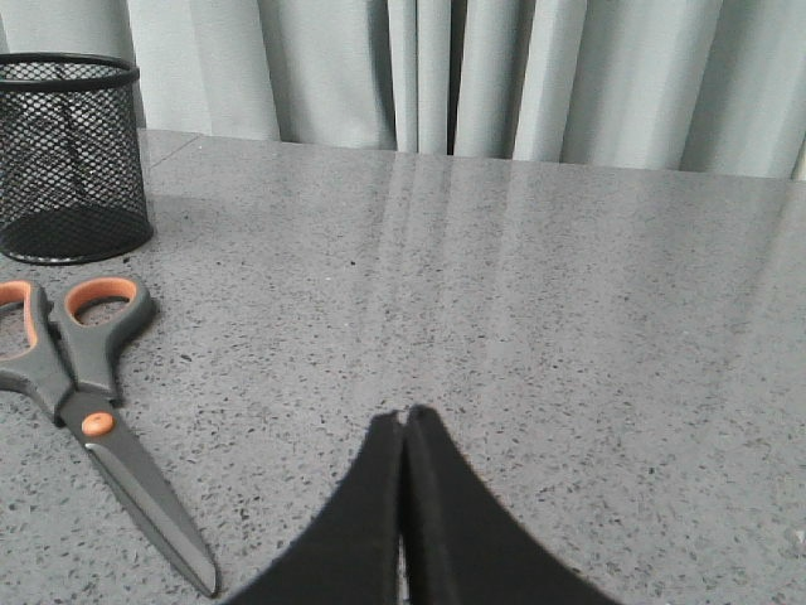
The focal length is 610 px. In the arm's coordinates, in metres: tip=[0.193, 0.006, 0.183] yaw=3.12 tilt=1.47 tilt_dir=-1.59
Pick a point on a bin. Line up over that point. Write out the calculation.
Bin: at (69, 158)
Going straight down, the gripper lands: below the picture
Error right in the picture ≈ -0.171 m
Error up in the picture ≈ 0.228 m
Picture right, in the arm's axes = (cos(yaw), sin(yaw)) = (cos(3.12), sin(3.12)) = (-1.000, 0.022)
Picture up, in the arm's axes = (-sin(yaw), cos(yaw)) = (-0.022, -1.000)
Move = error right · picture right + error up · picture up = -0.171 · (-1.000, 0.022) + 0.228 · (-0.022, -1.000) = (0.166, -0.232) m
Target = tip + move = (0.193, 0.006) + (0.166, -0.232) = (0.359, -0.226) m
Length of the move = √(0.166² + (-0.232)²) = 0.285 m
Lined up before the move (within 0.02 m)? 0.285 ≥ 0.02, so no
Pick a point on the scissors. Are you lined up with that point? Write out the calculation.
Scissors: at (96, 421)
Going straight down, the gripper lands: below the picture
Error right in the picture ≈ -0.107 m
Error up in the picture ≈ 0.085 m
Picture right, in the arm's axes = (cos(yaw), sin(yaw)) = (cos(3.12), sin(3.12)) = (-1.000, 0.022)
Picture up, in the arm's axes = (-sin(yaw), cos(yaw)) = (-0.022, -1.000)
Move = error right · picture right + error up · picture up = -0.107 · (-1.000, 0.022) + 0.085 · (-0.022, -1.000) = (0.105, -0.087) m
Target = tip + move = (0.193, 0.006) + (0.105, -0.087) = (0.298, -0.081) m
Length of the move = √(0.105² + (-0.087)²) = 0.136 m
Lined up (within 0.02 m)? 0.136 ≥ 0.02, so no
